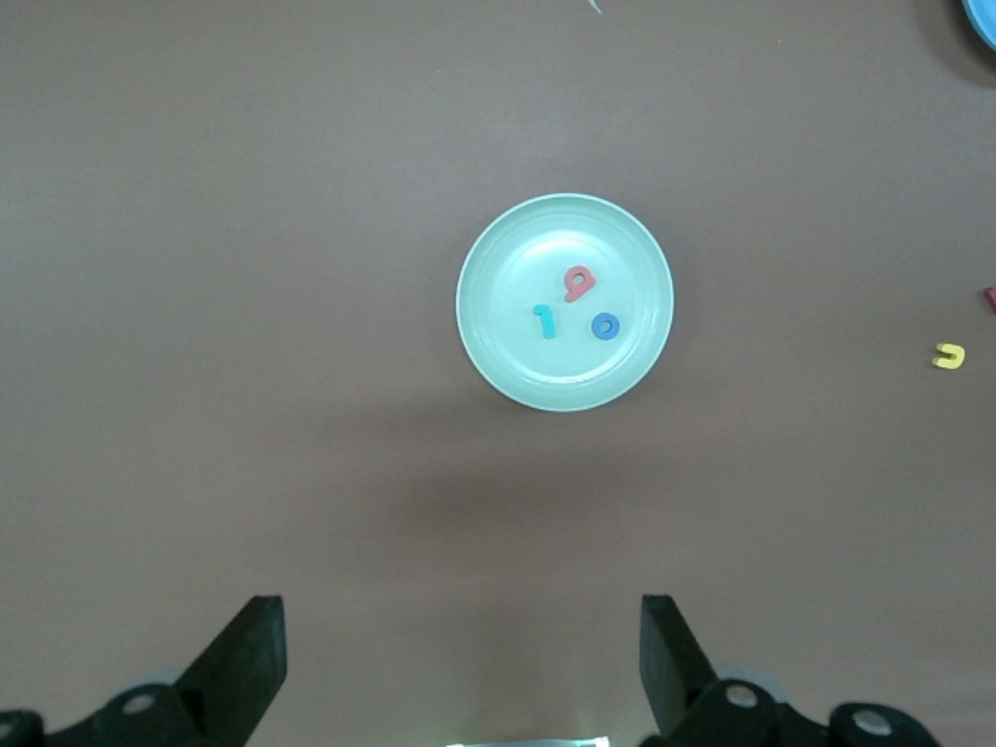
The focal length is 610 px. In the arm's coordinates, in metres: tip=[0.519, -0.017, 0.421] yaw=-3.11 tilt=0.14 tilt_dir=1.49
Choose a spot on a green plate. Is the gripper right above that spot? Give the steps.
Green plate: at (498, 350)
Where the gripper would land: (498, 346)
Gap right in the image ≈ 0.001 m
Gap up in the image ≈ -0.004 m
Image right, in the arm's axes = (cos(yaw), sin(yaw)) = (cos(-3.11), sin(-3.11)) = (-1.000, -0.032)
Image up, in the arm's axes = (-sin(yaw), cos(yaw)) = (0.032, -1.000)
Move = gap right × image right + gap up × image up = 0.001 × (-1.000, -0.032) + (-0.004) × (0.032, -1.000) = (-0.001, 0.004) m
Goal = tip + move = (0.519, -0.017) + (-0.001, 0.004) = (0.518, -0.013) m
Length of the move = √((-0.001)² + 0.004²) = 0.004 m
Lined up (within 0.02 m)? 0.004 < 0.02, so yes
